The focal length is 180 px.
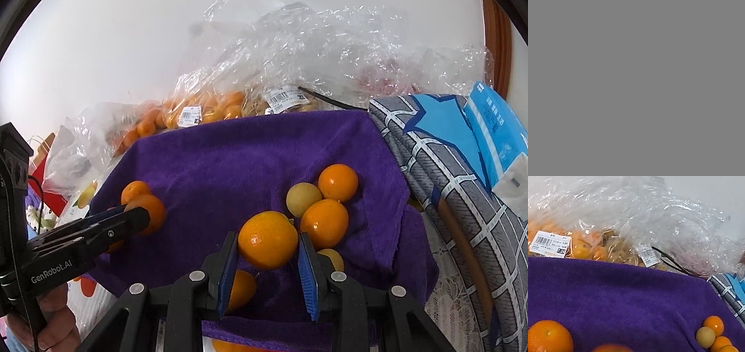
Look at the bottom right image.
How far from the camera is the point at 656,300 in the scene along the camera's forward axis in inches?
9.71

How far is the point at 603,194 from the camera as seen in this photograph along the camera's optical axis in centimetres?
32.0

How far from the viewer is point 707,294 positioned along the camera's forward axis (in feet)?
0.93

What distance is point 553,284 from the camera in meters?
0.19

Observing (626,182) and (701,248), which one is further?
(701,248)

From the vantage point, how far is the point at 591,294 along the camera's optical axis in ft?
0.69

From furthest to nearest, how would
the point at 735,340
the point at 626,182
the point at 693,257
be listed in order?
the point at 693,257
the point at 626,182
the point at 735,340

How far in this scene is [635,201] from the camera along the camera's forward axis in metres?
0.34

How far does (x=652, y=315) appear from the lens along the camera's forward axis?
0.22 meters

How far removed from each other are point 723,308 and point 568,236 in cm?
26.2

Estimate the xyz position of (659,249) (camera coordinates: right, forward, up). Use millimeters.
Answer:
(42, 332, 28)

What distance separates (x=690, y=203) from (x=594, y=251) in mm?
229

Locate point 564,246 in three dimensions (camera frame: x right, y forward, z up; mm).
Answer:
(-102, 247, 29)

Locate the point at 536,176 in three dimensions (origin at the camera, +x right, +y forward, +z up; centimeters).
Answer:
(-16.7, 26.9, 17.4)

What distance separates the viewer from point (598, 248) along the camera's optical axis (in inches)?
10.87

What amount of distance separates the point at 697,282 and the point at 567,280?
205 millimetres

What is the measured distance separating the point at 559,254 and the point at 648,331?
160mm

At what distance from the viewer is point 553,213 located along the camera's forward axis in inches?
10.79

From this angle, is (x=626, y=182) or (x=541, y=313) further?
(x=626, y=182)

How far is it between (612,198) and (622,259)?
0.415ft

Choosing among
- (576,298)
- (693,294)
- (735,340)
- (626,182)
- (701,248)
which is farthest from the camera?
(701,248)

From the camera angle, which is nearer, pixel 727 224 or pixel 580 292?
pixel 580 292

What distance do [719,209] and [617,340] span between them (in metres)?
0.47
